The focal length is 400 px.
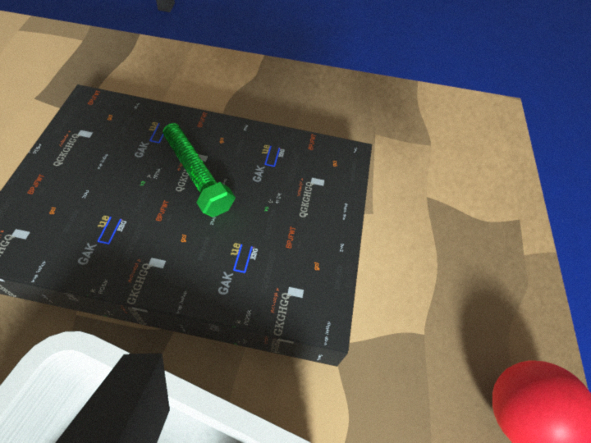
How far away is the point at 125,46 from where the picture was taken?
1.007 feet

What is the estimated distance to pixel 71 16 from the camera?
1424 mm

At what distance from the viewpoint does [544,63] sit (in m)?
1.535

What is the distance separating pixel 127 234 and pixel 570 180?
1.391m

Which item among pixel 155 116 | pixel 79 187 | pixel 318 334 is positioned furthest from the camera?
pixel 155 116

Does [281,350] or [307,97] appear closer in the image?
[281,350]

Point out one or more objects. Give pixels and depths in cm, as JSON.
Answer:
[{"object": "book", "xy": [175, 260], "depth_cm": 19.0}, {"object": "ball", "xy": [542, 404], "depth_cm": 16.1}, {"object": "bolt", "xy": [210, 190], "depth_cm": 19.3}]

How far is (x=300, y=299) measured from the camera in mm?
185

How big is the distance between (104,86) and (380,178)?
201 mm

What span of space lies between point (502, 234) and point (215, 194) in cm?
17.5

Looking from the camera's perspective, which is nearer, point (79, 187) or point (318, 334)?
point (318, 334)

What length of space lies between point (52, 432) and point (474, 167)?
10.72 inches

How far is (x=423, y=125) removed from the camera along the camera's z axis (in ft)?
0.955

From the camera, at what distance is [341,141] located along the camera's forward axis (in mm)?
239

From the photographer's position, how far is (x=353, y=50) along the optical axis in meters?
1.471

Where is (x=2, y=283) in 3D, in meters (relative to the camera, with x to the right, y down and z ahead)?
(-0.133, 0.028, 0.184)

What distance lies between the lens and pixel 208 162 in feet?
0.727

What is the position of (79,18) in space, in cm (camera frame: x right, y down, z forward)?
(-76.1, -71.5, 142.4)
